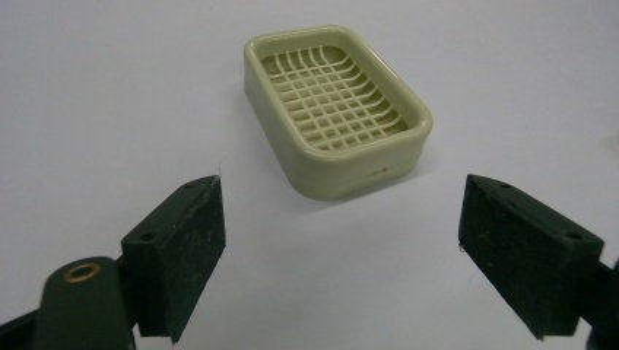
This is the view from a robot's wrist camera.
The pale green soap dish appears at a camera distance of 19.5cm.
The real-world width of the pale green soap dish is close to 8.9cm.
